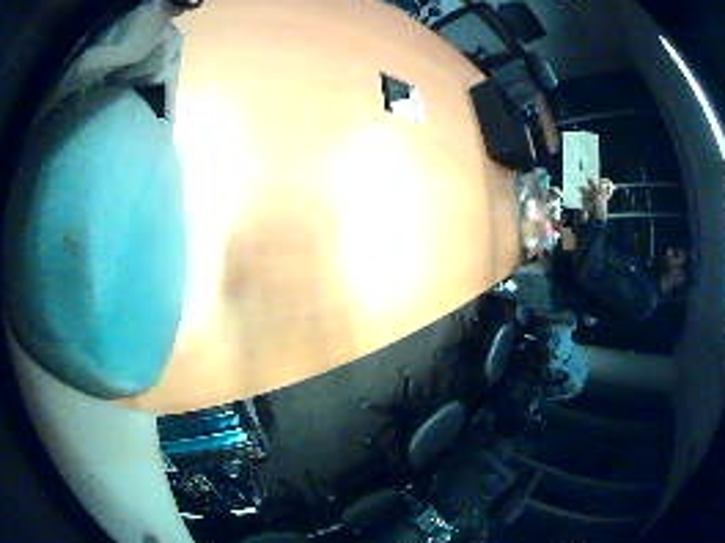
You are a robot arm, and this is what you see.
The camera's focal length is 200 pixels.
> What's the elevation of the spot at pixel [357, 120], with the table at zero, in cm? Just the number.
0.0
